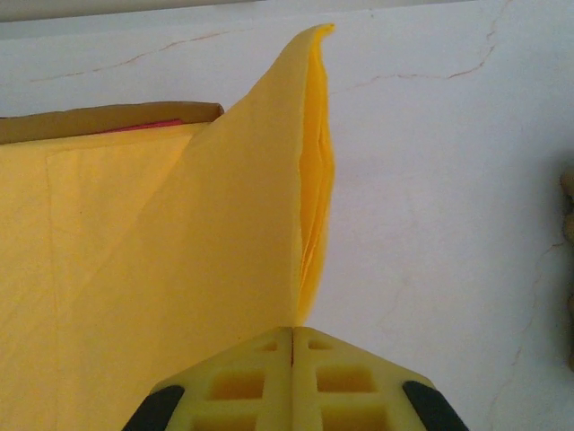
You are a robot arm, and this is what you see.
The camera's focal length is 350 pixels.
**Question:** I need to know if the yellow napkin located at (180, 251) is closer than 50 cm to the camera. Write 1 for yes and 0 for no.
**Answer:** 1

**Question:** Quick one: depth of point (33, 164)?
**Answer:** The range from the camera to point (33, 164) is 20.6 cm.

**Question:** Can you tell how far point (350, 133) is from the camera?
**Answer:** The estimated depth of point (350, 133) from the camera is 27.9 cm.

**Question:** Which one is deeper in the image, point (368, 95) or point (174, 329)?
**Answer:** Comparing how far point (174, 329) and point (368, 95) are from the camera, the farther is point (368, 95).

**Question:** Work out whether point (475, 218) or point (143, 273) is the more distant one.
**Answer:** Looking at point (475, 218) and point (143, 273), the one further back is point (475, 218).

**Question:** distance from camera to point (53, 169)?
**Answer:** The range from the camera to point (53, 169) is 20.8 cm.

